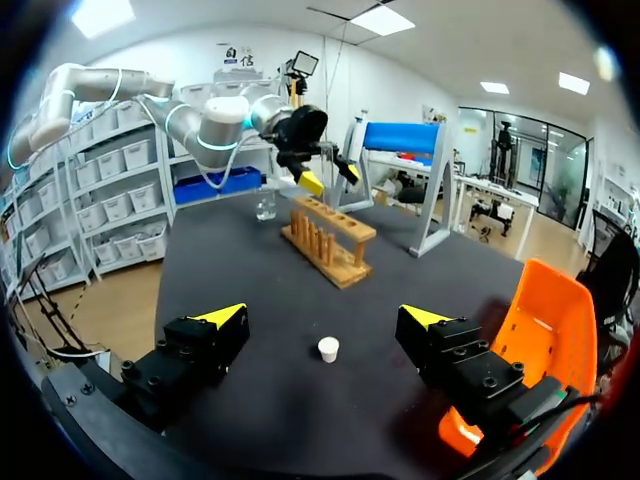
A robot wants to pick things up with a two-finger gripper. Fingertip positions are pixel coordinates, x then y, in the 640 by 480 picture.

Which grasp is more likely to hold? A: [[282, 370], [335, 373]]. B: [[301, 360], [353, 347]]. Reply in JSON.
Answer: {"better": "B", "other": "misses"}

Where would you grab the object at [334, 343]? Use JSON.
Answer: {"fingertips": [[310, 354], [346, 353]]}

